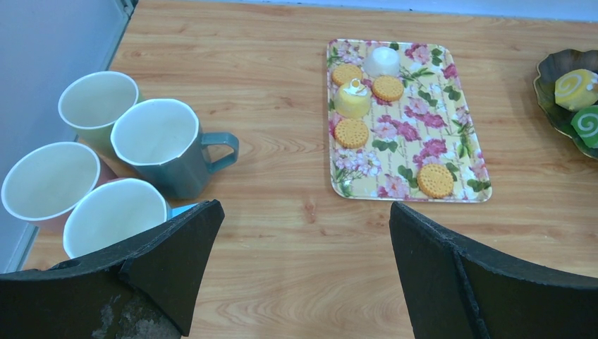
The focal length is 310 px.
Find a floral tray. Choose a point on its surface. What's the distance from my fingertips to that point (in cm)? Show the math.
Where the fingertips would meet: at (301, 208), depth ≈ 14.9 cm
Floral tray: at (422, 132), depth ≈ 44.8 cm
Forward = object depth − fingertip depth = 44.8 − 14.9 = 29.9 cm
Right of the fingertips ≈ 17.6 cm
Down from the fingertips ≈ -7.7 cm
Distance = √(forward² + right² + down²) = √(29.9² + 17.6² + (-7.7)²) = 35.5 cm
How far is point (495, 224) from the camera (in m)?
0.391
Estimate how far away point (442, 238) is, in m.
0.097
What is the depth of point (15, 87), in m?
0.379
